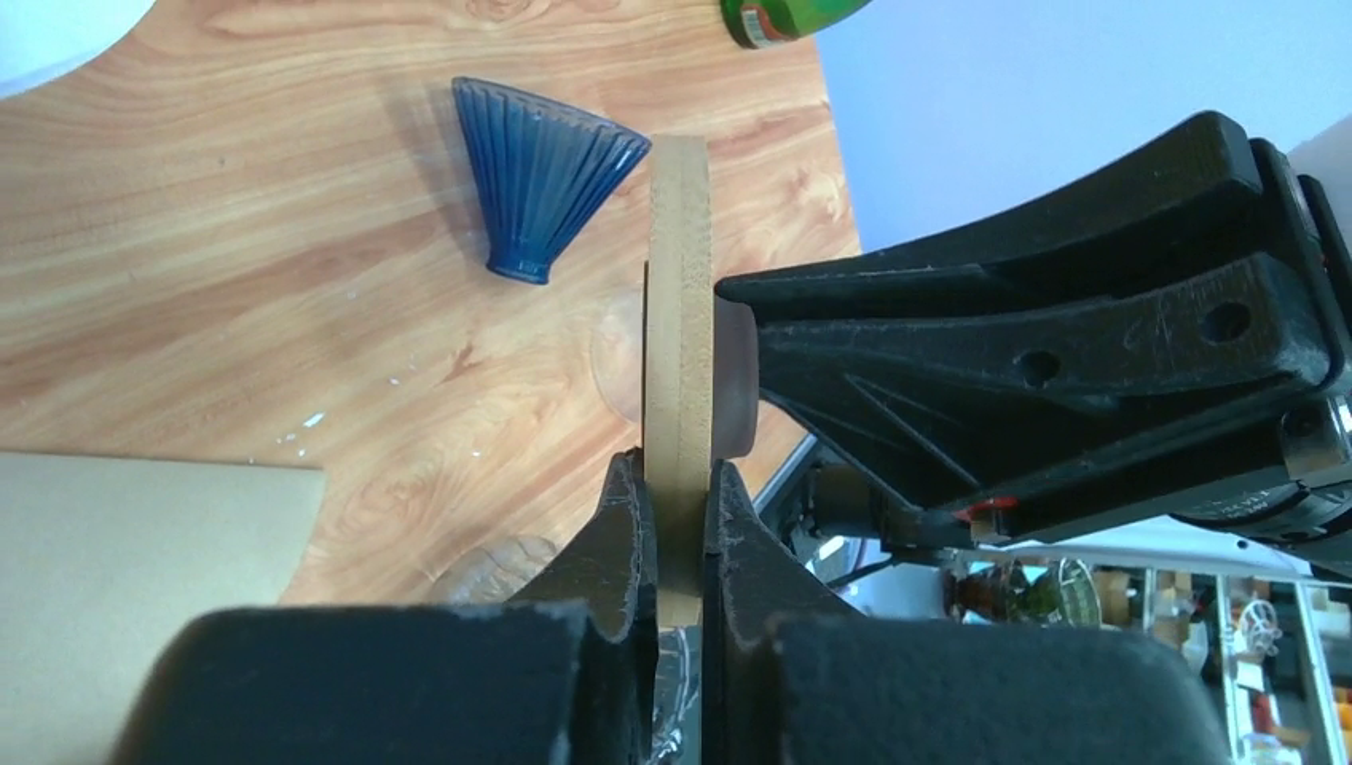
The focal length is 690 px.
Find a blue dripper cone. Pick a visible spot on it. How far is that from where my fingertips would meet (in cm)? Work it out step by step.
Where the fingertips would meet: pixel (681, 469), depth: about 14.9 cm
Blue dripper cone: pixel (555, 155), depth: about 30.8 cm
Ahead = object depth - fingertip depth = 30.8 - 14.9 = 15.9 cm
Right of the fingertips: about -5.8 cm
Down from the fingertips: about -12.2 cm
Distance = sqrt(ahead^2 + right^2 + down^2) = sqrt(15.9^2 + (-5.8)^2 + (-12.2)^2) = 20.9 cm
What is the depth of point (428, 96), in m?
0.319
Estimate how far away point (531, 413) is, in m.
0.361
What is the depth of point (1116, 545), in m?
0.441
